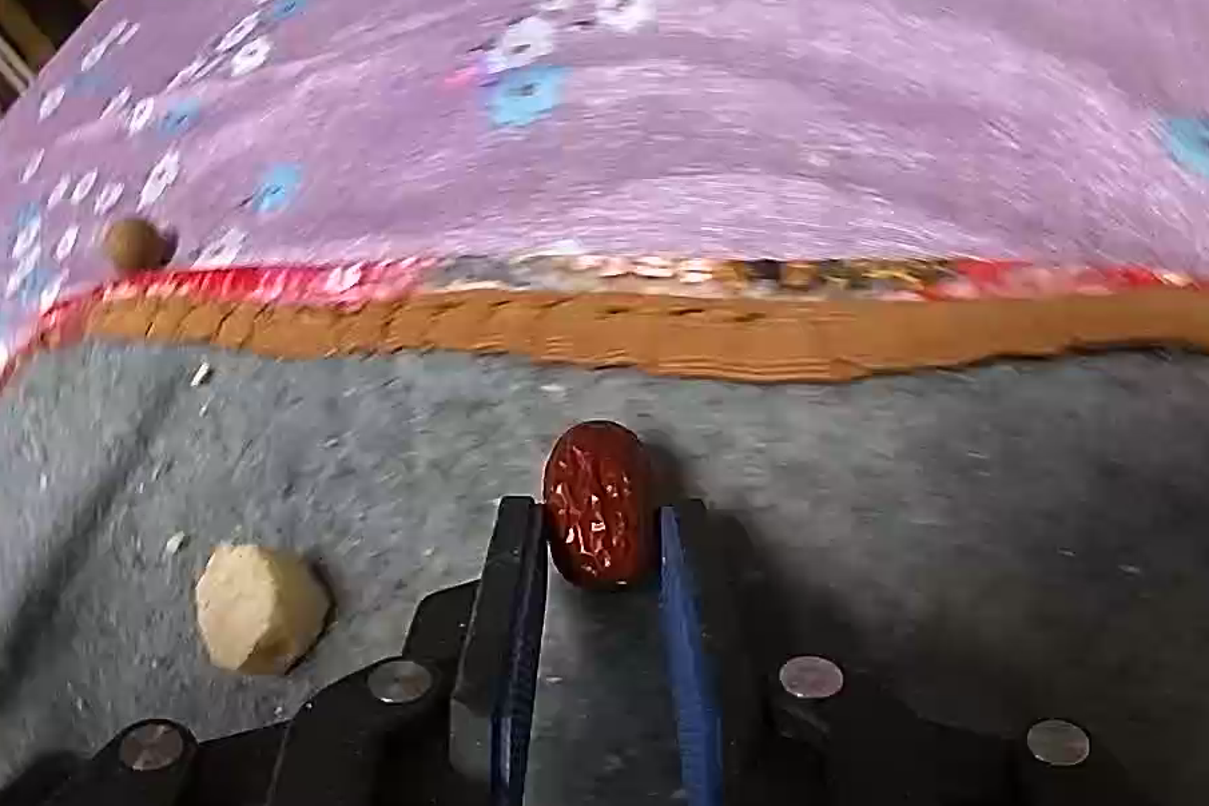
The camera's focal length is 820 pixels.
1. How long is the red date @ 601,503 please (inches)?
1.0 inches
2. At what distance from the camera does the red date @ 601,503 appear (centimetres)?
11.8 centimetres
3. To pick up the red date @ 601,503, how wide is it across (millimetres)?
17 millimetres
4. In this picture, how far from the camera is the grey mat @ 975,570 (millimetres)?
106 millimetres
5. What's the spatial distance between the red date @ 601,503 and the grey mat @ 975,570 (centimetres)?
5.6 centimetres
